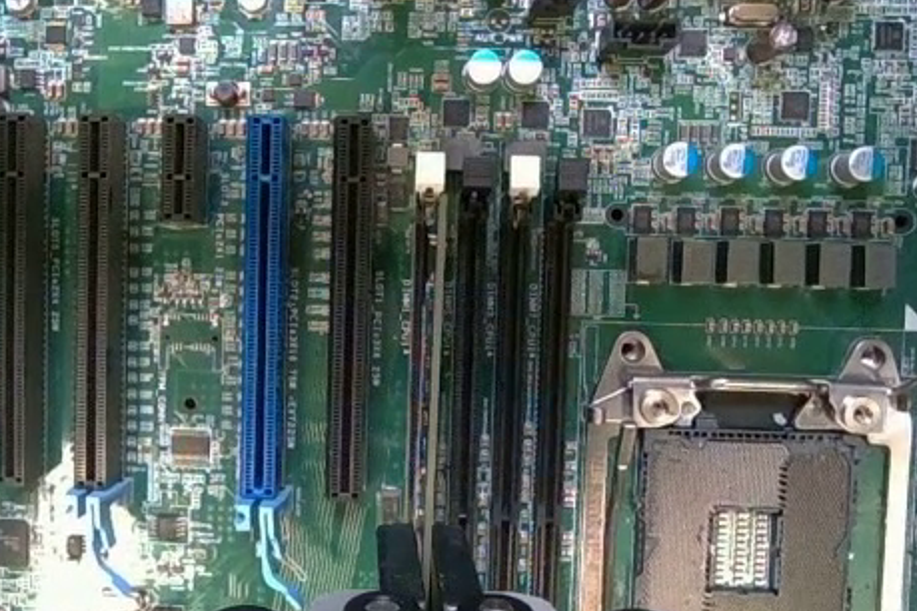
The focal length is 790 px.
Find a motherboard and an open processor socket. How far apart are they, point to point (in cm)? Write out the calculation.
Motherboard: pixel (222, 322), depth ≈ 19.5 cm
Open processor socket: pixel (746, 532), depth ≈ 18.7 cm
Gap in the image plane ≈ 13.6 cm
Depth gap = 19.5 − 18.7 = 0.8 cm
Total distance = √(gap in the image plane² + depth gap²) = √(13.6² + 0.8²) = 13.6 cm
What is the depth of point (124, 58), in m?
0.19
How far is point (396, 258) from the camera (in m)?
0.19
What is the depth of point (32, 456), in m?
0.19
